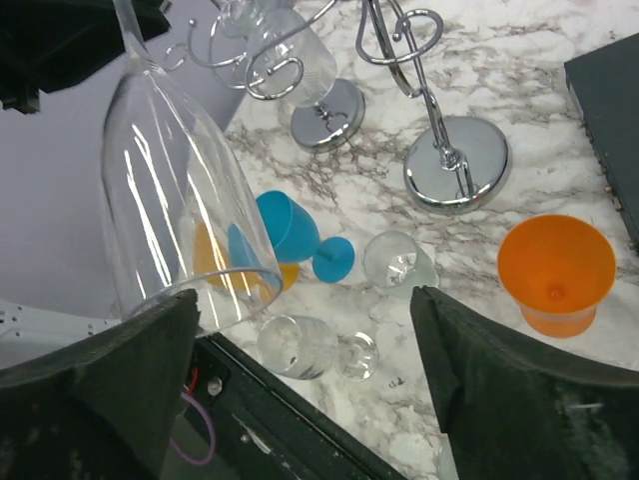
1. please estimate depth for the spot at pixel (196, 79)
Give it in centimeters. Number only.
83.4
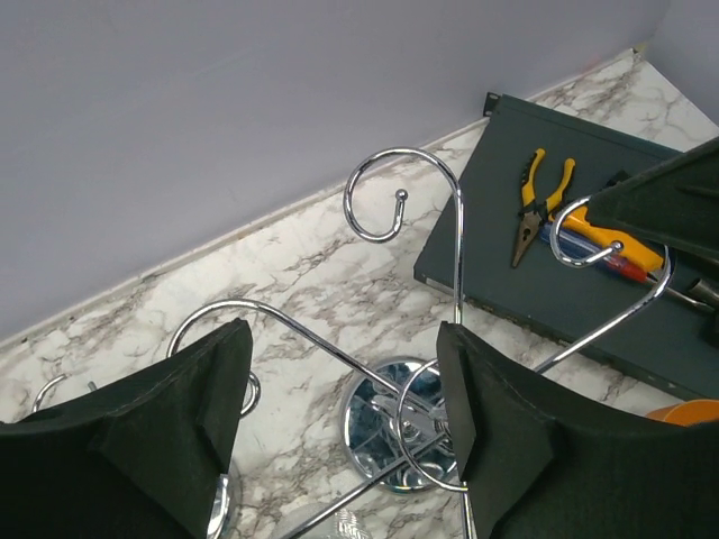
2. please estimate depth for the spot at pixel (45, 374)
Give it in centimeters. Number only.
55.3
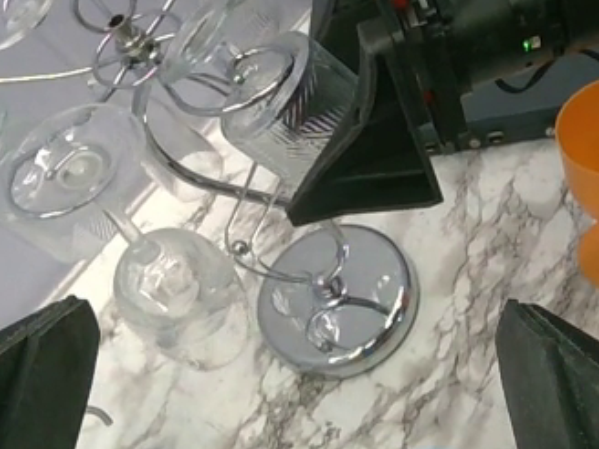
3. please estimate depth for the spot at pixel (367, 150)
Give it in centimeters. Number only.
33.7
